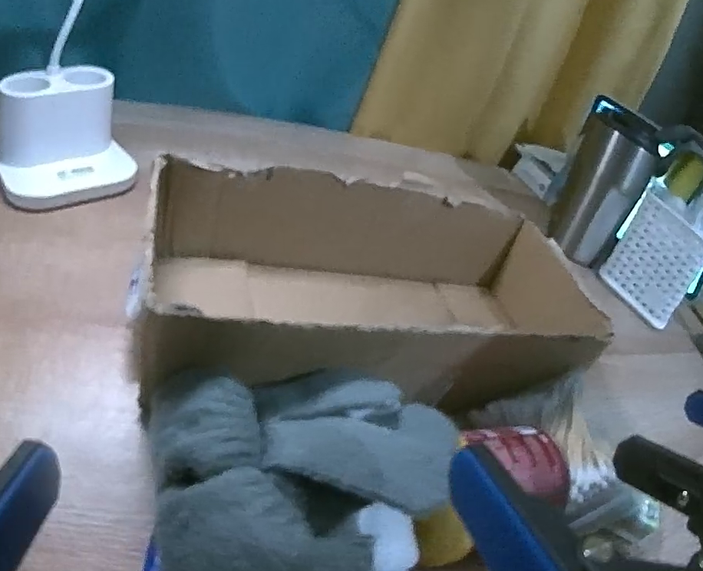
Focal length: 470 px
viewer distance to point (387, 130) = 22 inches.
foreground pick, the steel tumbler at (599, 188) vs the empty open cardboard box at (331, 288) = The empty open cardboard box.
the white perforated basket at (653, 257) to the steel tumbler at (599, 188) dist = 4 inches.
